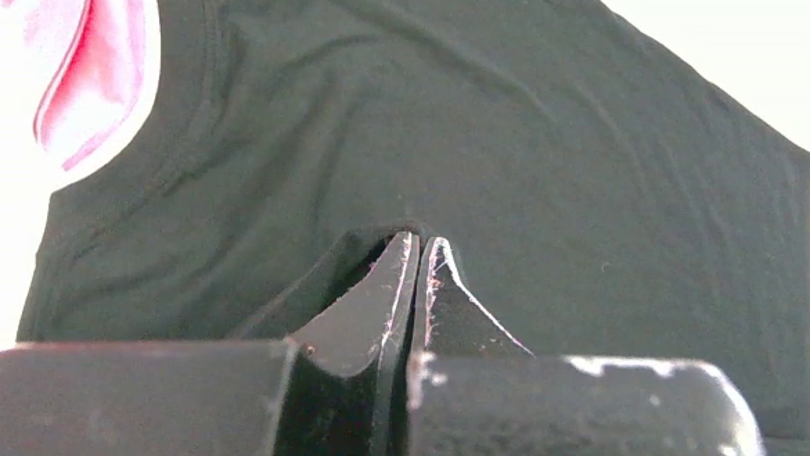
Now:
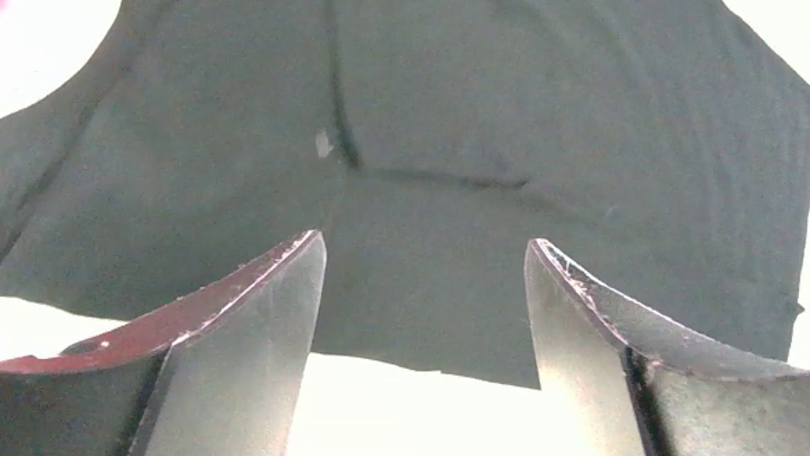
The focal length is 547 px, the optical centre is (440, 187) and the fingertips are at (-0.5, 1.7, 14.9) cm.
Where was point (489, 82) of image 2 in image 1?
[473, 151]
